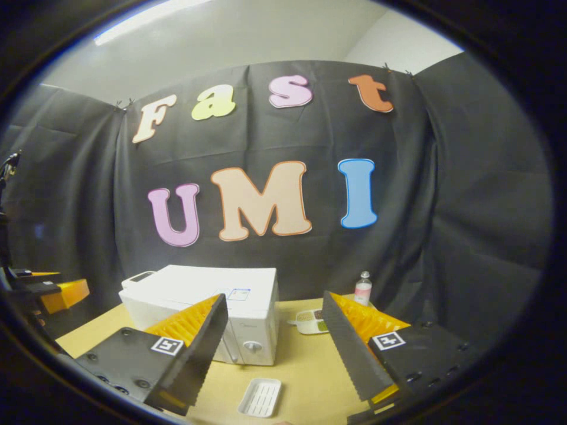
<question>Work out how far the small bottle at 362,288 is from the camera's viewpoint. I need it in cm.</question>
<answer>57.0cm</answer>
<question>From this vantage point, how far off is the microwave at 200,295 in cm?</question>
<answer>39.0cm</answer>
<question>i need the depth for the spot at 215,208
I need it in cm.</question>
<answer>70.4cm</answer>
